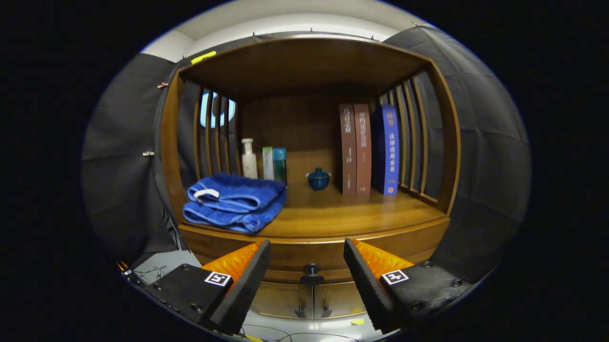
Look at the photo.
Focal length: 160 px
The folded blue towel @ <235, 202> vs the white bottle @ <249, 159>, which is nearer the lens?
That's the folded blue towel.
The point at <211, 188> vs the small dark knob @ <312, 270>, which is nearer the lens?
That's the small dark knob @ <312, 270>.
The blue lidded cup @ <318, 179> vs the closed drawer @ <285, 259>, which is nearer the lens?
That's the closed drawer.
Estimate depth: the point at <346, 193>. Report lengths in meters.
It's 0.395 m away.
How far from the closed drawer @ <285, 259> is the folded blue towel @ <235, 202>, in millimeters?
It's about 137 mm.
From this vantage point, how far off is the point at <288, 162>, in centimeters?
Roughly 55.0 cm.
